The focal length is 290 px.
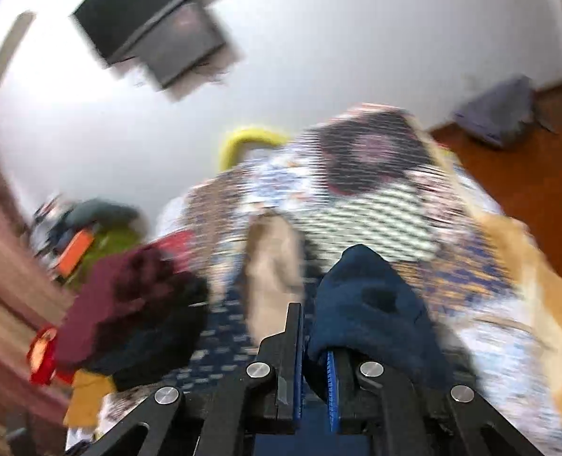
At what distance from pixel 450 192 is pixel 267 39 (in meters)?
1.14

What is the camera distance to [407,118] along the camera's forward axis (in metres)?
0.68

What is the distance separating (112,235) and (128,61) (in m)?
1.07

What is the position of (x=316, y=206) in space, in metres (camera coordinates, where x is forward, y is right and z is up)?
(0.632, 0.077, 0.048)

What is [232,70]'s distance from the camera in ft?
4.17

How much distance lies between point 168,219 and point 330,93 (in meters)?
1.00

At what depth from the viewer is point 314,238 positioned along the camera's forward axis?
1.779 ft

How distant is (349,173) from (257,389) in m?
0.62

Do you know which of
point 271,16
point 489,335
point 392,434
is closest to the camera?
point 392,434

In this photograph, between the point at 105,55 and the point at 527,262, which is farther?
the point at 105,55

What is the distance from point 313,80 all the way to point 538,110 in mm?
1325

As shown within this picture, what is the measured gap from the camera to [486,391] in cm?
17.7

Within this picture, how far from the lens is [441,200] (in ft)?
1.59

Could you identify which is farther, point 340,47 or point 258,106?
point 258,106

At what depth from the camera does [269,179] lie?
0.73m

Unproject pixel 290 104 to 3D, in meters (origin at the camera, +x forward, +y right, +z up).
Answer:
(1.387, 0.038, 0.625)

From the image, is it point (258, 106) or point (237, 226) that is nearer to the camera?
point (237, 226)

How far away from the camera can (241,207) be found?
0.74 m

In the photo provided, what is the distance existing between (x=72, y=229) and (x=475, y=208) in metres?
1.88

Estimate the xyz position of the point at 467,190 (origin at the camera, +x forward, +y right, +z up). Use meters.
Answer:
(0.498, 0.371, 0.080)

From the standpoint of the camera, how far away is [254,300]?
1.556 ft

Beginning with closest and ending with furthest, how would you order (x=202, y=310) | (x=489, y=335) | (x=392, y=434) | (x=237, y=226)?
(x=392, y=434) → (x=489, y=335) → (x=202, y=310) → (x=237, y=226)

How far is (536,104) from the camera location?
1.11m
